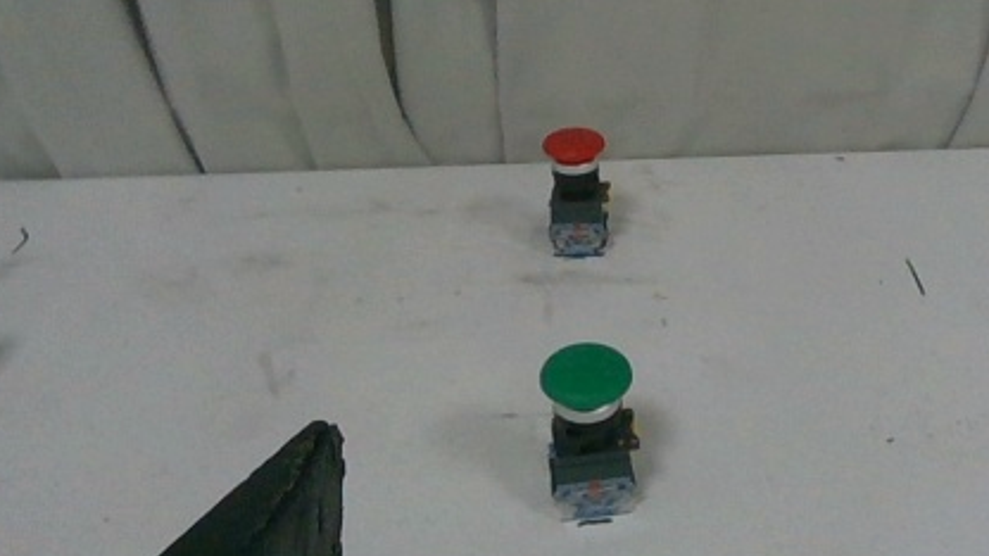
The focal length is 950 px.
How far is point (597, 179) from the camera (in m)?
0.582
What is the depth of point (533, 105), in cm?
67.3
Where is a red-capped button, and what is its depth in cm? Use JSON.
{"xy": [574, 143], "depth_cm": 57.2}
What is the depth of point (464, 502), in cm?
43.2
